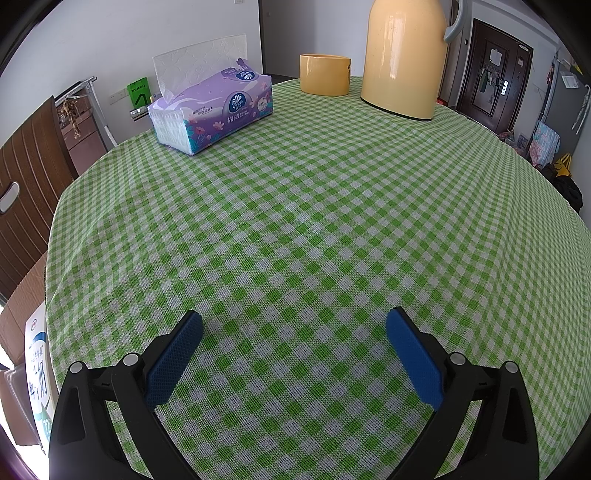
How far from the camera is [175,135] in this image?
20.4 cm

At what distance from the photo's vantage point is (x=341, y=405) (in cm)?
8.8

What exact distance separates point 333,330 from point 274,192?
0.112 m

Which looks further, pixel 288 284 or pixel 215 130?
pixel 215 130

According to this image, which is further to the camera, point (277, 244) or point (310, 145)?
point (310, 145)

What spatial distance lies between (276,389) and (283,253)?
0.079 metres

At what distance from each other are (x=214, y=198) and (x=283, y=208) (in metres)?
0.057

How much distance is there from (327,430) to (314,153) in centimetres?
21.8

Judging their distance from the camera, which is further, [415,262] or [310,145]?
[310,145]

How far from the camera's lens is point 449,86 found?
1262mm

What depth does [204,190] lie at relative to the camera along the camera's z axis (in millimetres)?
178

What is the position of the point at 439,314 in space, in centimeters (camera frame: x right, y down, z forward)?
(8.8, 4.1, 11.3)

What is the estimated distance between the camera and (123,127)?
5.449 feet

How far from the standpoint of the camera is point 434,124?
0.910 ft

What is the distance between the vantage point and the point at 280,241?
14.5 centimetres

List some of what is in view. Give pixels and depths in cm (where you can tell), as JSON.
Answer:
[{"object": "purple tissue pack", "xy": [214, 111], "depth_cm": 19.0}, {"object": "green checked tablecloth", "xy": [314, 207], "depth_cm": 16.3}, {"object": "cardboard box", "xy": [26, 325]}, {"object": "yellow thermos", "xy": [405, 59]}, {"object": "yellow cup", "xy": [324, 74], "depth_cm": 28.7}]

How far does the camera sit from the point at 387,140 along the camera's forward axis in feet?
0.753

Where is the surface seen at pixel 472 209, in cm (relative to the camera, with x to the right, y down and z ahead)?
(17.0, -3.7, 16.5)
